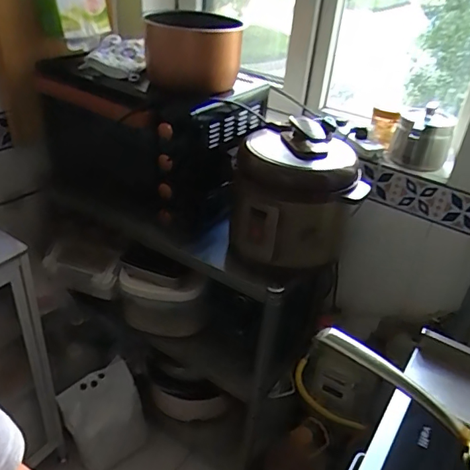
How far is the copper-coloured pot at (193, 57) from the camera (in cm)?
100.8
